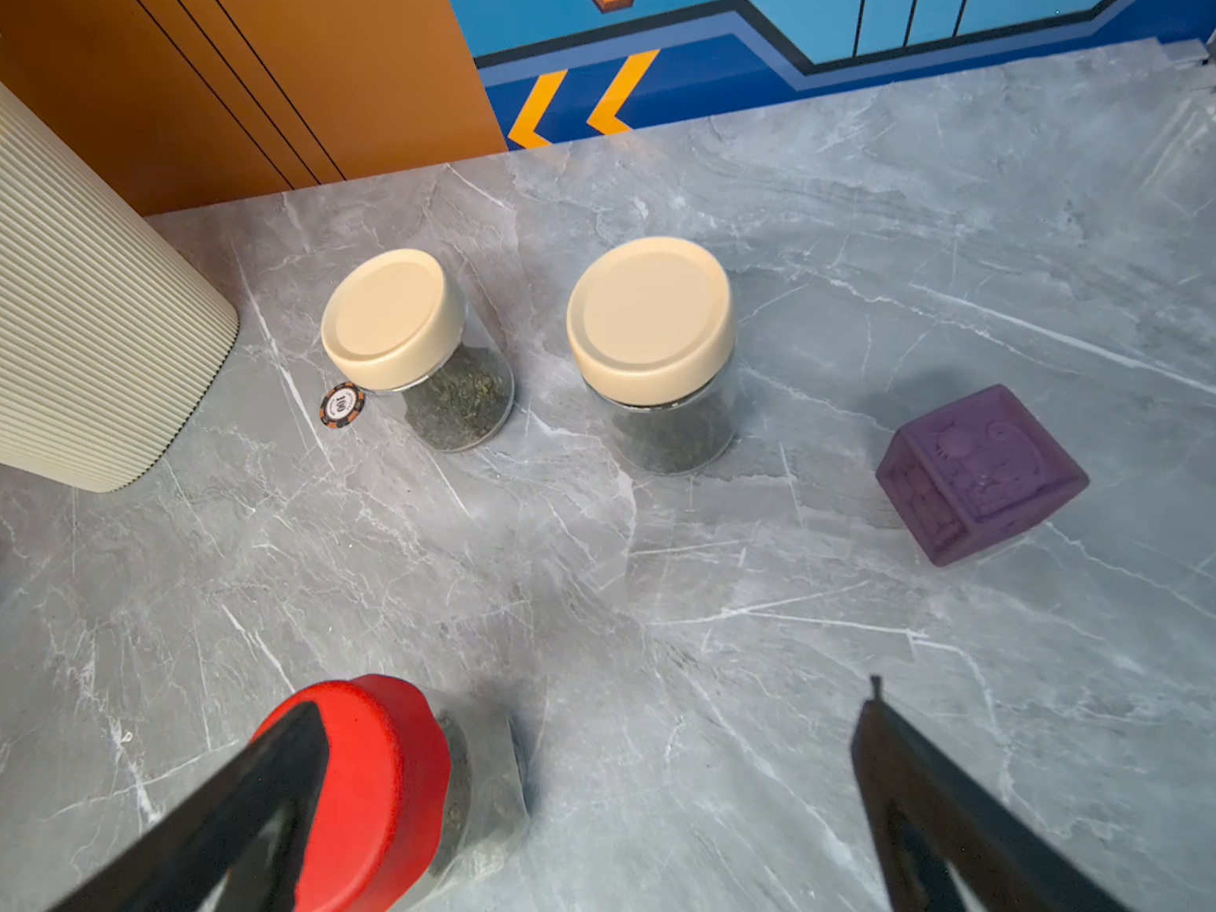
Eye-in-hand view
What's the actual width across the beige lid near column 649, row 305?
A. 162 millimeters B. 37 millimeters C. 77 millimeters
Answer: C
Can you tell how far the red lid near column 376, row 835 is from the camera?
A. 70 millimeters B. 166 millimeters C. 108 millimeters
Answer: B
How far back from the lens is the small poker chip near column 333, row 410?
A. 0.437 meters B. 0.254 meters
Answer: A
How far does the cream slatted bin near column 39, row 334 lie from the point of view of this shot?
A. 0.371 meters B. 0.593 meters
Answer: A
